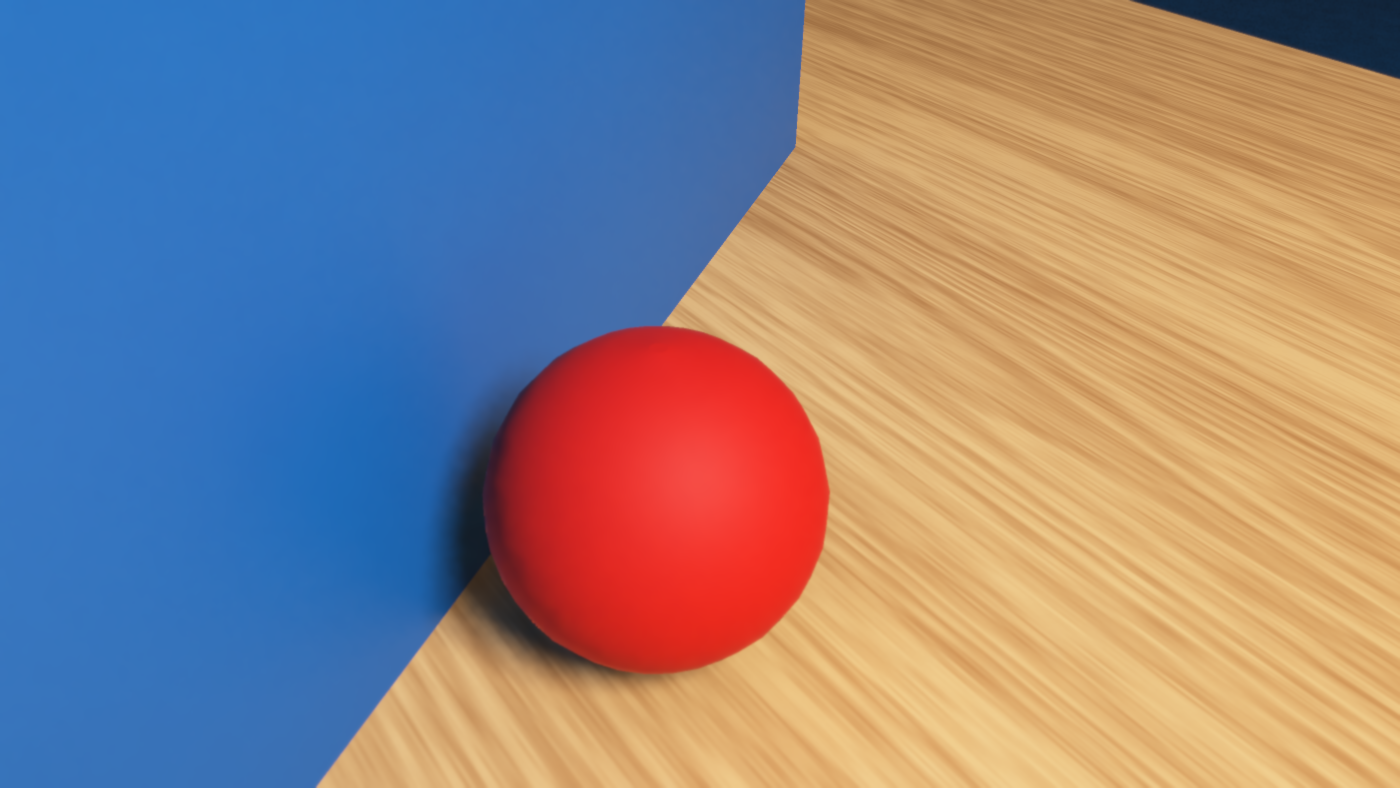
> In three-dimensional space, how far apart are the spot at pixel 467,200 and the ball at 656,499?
52mm
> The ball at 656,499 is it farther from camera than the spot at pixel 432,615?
no
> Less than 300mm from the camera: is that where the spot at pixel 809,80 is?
no
